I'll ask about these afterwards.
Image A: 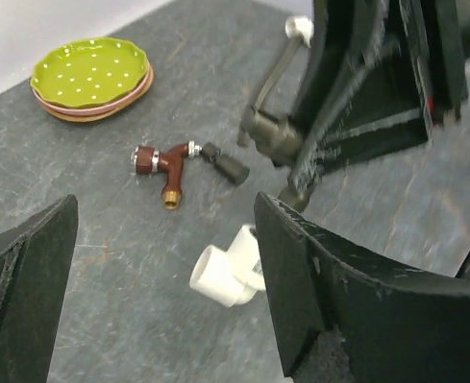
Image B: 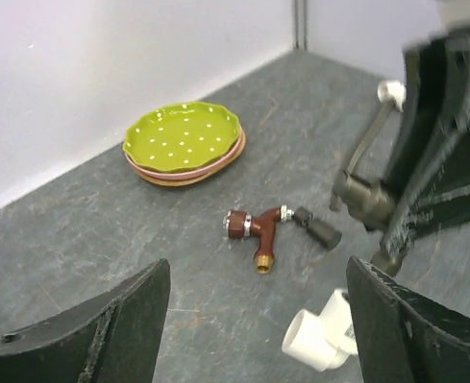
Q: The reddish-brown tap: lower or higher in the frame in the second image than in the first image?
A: Lower
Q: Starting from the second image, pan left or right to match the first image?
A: Right
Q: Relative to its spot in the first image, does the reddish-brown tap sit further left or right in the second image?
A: Right
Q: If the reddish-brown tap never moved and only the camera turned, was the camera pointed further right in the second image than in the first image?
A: No
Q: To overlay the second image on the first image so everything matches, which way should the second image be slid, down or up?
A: Up
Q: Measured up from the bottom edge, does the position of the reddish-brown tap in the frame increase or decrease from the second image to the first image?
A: Increase
